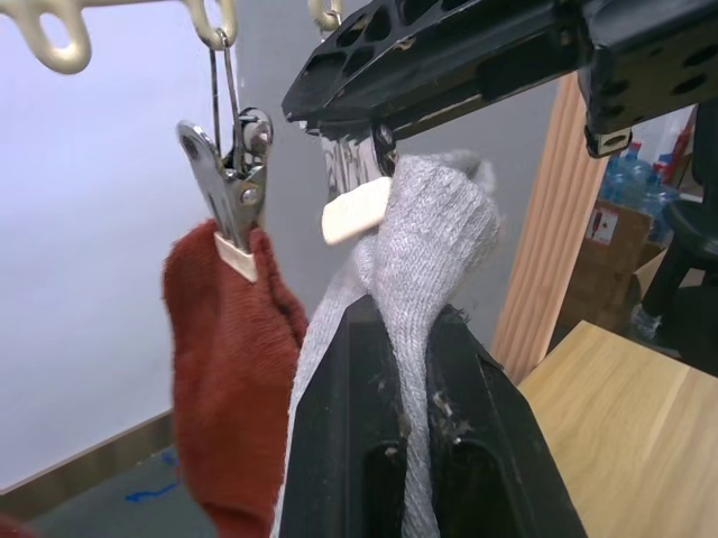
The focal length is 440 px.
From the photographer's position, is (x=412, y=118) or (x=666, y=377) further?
(x=666, y=377)

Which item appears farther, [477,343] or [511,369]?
[511,369]

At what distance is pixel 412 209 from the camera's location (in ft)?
0.266

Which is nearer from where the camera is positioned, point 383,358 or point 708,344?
point 383,358

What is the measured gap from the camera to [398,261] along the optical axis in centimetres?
7.8

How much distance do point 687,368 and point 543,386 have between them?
0.498 ft

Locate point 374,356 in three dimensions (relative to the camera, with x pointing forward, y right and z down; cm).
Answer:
(6.8, 0.2, 1.4)

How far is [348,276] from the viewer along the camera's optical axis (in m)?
0.095

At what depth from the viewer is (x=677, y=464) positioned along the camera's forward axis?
29.2cm

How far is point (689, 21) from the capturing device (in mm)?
69

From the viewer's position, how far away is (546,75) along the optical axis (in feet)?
0.310

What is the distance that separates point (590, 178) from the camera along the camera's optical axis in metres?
0.316

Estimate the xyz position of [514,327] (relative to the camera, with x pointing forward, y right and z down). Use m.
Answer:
(0.386, 0.137, 0.054)

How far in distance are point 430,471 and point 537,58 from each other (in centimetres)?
8.3

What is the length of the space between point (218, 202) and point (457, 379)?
0.092 metres

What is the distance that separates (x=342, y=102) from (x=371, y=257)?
0.146 ft

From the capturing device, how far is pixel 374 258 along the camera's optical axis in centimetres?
8.5

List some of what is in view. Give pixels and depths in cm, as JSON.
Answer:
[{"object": "grey sock", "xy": [432, 240], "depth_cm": 7.9}]
